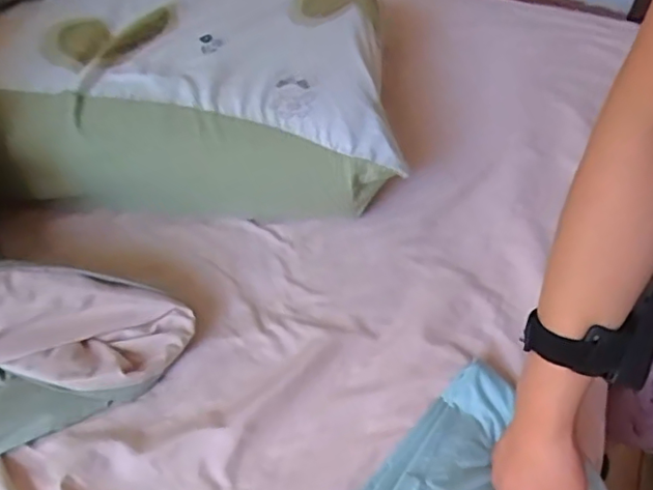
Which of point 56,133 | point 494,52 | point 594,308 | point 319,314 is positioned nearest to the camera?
point 594,308

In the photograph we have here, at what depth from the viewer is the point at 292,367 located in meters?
0.540

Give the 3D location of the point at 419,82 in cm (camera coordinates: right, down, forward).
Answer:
(12.1, -20.3, 78.9)

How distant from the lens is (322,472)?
0.490m

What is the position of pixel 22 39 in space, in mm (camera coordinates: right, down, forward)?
(-324, -217, 725)

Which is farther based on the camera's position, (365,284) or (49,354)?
(365,284)

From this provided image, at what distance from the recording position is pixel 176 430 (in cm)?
51.3

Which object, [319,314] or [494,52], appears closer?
[319,314]

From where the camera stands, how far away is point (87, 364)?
535 mm

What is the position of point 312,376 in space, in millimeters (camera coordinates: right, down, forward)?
(-11, 118, 533)

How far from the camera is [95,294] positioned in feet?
1.829

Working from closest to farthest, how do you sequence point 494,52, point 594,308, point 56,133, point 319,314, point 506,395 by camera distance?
point 594,308 → point 506,395 → point 319,314 → point 56,133 → point 494,52

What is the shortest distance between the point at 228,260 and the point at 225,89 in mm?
170

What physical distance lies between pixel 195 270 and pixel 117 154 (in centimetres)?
13.2

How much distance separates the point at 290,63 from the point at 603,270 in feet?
1.399

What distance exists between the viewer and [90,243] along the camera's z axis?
0.667 metres

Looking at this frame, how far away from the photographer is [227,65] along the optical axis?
668mm

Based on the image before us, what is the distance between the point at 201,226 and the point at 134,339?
5.81 inches

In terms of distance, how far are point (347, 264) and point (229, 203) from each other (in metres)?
0.137

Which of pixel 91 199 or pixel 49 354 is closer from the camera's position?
pixel 49 354

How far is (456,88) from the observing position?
0.782 meters

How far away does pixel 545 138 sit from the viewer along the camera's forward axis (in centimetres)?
71.9

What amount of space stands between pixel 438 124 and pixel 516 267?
22.0 centimetres
